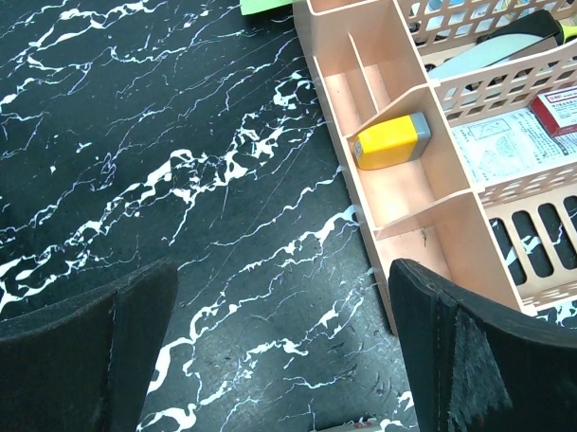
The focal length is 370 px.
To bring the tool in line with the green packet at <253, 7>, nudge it left.
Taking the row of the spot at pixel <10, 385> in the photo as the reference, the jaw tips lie above it.
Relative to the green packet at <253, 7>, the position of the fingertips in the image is lower.
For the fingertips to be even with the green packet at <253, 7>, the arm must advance 32 cm.
